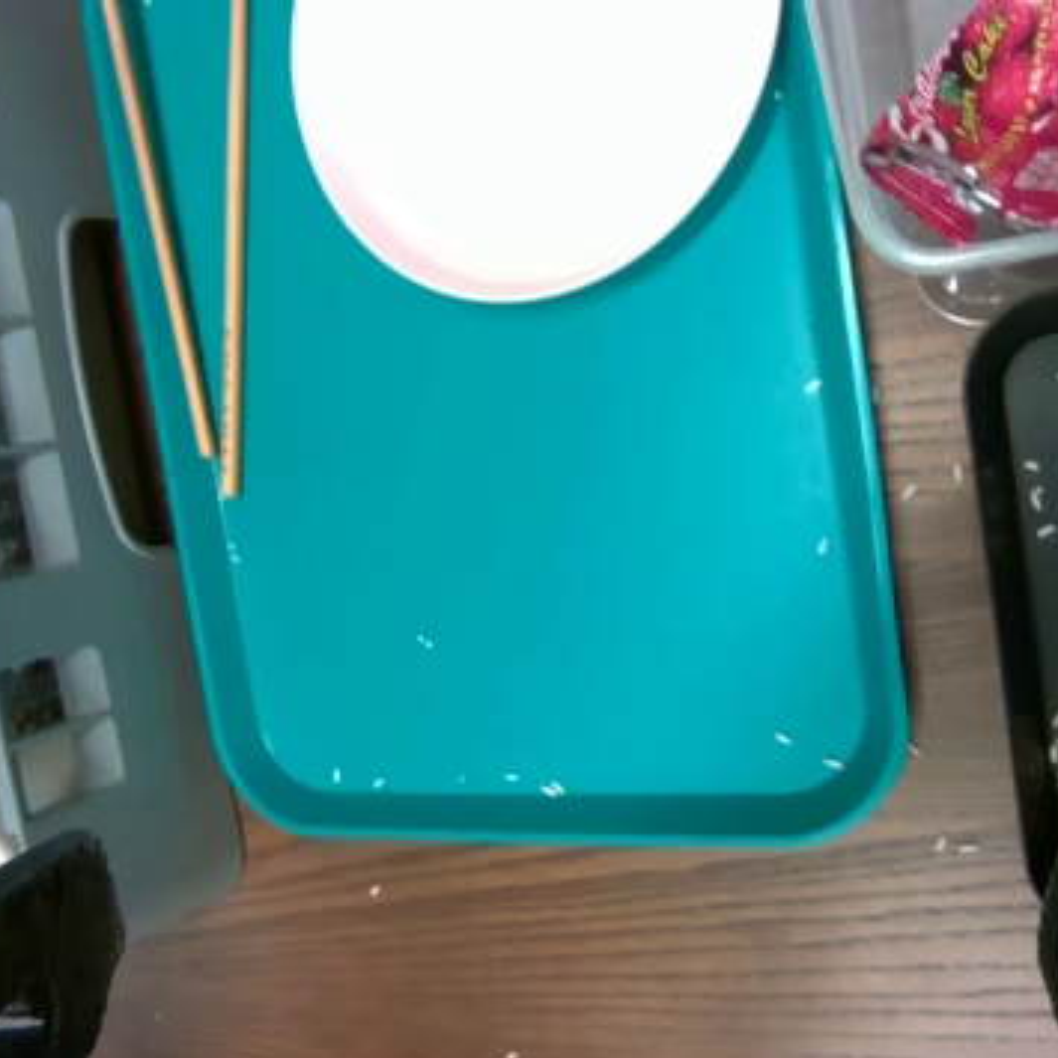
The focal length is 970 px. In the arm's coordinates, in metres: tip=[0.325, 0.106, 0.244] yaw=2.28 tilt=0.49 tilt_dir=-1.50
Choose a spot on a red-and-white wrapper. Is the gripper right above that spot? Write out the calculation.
Red-and-white wrapper: at (1017, 144)
Spot straight below the gripper: (868, 544)
Gap right in the picture ≈ 0.036 m
Gap up in the picture ≈ 0.103 m
Picture right, in the arm's axes = (cos(yaw), sin(yaw)) = (cos(2.28), sin(2.28)) = (-0.651, 0.759)
Picture up, in the arm's axes = (-sin(yaw), cos(yaw)) = (-0.759, -0.651)
Move = gap right × picture right + gap up × picture up = 0.036 × (-0.651, 0.759) + 0.103 × (-0.759, -0.651) = (-0.102, -0.040) m
Goal = tip + move = (0.325, 0.106) + (-0.102, -0.040) = (0.223, 0.066) m
Length of the move = √((-0.102)² + (-0.040)²) = 0.110 m
Lined up (within 0.02 m)? 0.110 ≥ 0.02, so no
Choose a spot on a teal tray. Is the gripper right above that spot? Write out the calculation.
Teal tray: at (540, 591)
Spot straight below the gripper: (868, 544)
Gap right in the picture ≈ -0.122 m
Gap up in the picture ≈ -0.028 m
Picture right, in the arm's axes = (cos(yaw), sin(yaw)) = (cos(2.28), sin(2.28)) = (-0.651, 0.759)
Picture up, in the arm's axes = (-sin(yaw), cos(yaw)) = (-0.759, -0.651)
Move = gap right × picture right + gap up × picture up = -0.122 × (-0.651, 0.759) + (-0.028) × (-0.759, -0.651) = (0.101, -0.074) m
Goal = tip + move = (0.325, 0.106) + (0.101, -0.074) = (0.426, 0.032) m
Length of the move = √(0.101² + (-0.074)²) = 0.125 m
Lined up (within 0.02 m)? 0.125 ≥ 0.02, so no
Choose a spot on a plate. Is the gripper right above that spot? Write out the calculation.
Plate: at (520, 129)
Spot straight below the gripper: (868, 544)
Gap right in the picture ≈ -0.130 m
Gap up in the picture ≈ 0.142 m
Picture right, in the arm's axes = (cos(yaw), sin(yaw)) = (cos(2.28), sin(2.28)) = (-0.651, 0.759)
Picture up, in the arm's axes = (-sin(yaw), cos(yaw)) = (-0.759, -0.651)
Move = gap right × picture right + gap up × picture up = -0.130 × (-0.651, 0.759) + 0.142 × (-0.759, -0.651) = (-0.023, -0.191) m
Goal = tip + move = (0.325, 0.106) + (-0.023, -0.191) = (0.302, -0.085) m
Length of the move = √((-0.023)² + (-0.191)²) = 0.192 m
Lined up (within 0.02 m)? 0.192 ≥ 0.02, so no
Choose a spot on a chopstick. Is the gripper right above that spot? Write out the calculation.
Chopstick: at (198, 385)
Spot straight below the gripper: (868, 544)
Gap right in the picture ≈ -0.287 m
Gap up in the picture ≈ 0.049 m
Picture right, in the arm's axes = (cos(yaw), sin(yaw)) = (cos(2.28), sin(2.28)) = (-0.651, 0.759)
Picture up, in the arm's axes = (-sin(yaw), cos(yaw)) = (-0.759, -0.651)
Move = gap right × picture right + gap up × picture up = -0.287 × (-0.651, 0.759) + 0.049 × (-0.759, -0.651) = (0.150, -0.250) m
Goal = tip + move = (0.325, 0.106) + (0.150, -0.250) = (0.475, -0.144) m
Length of the move = √(0.150² + (-0.250)²) = 0.292 m
Lined up (within 0.02 m)? 0.292 ≥ 0.02, so no
